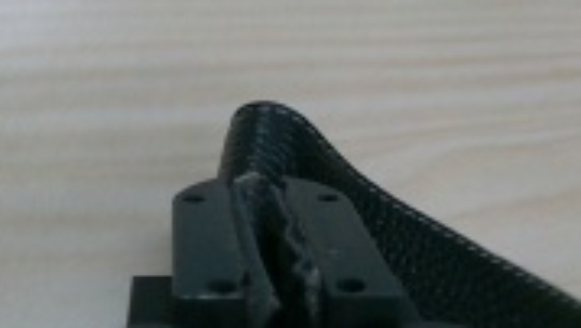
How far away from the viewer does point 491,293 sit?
0.140m

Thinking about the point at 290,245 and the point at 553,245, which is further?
the point at 553,245

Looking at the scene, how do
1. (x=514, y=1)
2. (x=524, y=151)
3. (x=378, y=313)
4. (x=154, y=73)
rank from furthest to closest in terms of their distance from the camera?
(x=514, y=1) > (x=524, y=151) > (x=154, y=73) > (x=378, y=313)

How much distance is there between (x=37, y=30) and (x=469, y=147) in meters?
0.113

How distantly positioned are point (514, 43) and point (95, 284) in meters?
0.147

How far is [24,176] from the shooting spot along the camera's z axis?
14.4cm

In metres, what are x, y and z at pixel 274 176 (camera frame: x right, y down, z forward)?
(-0.004, 0.003, 0.141)

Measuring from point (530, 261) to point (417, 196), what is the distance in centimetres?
3.1

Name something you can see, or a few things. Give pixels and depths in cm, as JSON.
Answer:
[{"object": "textured black wallet", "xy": [501, 313], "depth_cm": 13.7}]

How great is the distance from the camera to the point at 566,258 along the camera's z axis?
17.9cm

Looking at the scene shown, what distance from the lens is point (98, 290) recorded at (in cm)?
13.6

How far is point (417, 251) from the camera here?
143mm

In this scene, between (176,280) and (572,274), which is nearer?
(176,280)

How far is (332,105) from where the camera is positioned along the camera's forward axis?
0.603 ft

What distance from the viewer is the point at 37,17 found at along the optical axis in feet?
0.555

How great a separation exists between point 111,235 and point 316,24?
0.089 metres

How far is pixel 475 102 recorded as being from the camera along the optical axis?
20.1cm

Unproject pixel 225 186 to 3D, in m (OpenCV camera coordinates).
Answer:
(-0.011, 0.004, 0.116)
